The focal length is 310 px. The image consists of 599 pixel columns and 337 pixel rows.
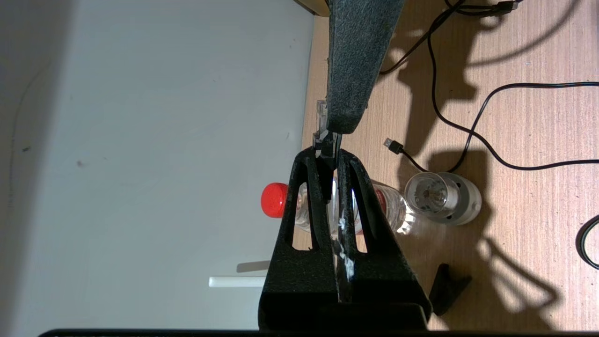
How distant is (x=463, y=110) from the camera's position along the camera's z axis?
0.374 m

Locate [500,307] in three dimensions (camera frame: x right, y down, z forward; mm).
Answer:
(212, 141, 316)

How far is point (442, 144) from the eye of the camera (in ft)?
1.269

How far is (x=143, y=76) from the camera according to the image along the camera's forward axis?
15.80 inches

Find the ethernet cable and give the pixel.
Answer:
(325, 145)

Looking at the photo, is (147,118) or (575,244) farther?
(147,118)

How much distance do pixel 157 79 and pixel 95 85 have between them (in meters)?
0.075

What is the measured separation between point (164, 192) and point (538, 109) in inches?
17.96

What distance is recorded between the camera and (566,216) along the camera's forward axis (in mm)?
287

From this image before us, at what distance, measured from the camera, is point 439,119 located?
0.395 metres

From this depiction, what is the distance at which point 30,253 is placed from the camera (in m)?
0.321

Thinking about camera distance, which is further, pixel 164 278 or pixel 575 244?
pixel 164 278

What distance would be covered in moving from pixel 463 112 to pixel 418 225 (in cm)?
15.3

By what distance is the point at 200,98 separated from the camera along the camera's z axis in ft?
1.497

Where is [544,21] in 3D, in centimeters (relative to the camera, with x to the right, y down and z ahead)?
(26.5, -16.3, 32.5)

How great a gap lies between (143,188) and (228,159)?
13.3 cm

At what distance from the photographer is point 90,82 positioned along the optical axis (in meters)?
0.360

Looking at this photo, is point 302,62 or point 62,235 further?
point 302,62
